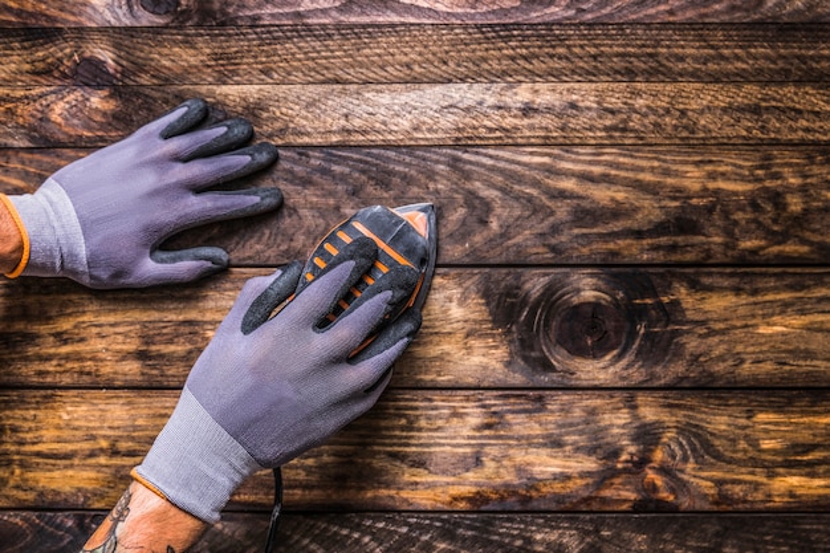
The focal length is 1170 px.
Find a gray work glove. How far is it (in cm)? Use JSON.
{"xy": [279, 378], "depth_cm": 78.8}
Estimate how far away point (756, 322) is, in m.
0.842
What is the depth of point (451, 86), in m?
0.847
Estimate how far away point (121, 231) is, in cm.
82.2
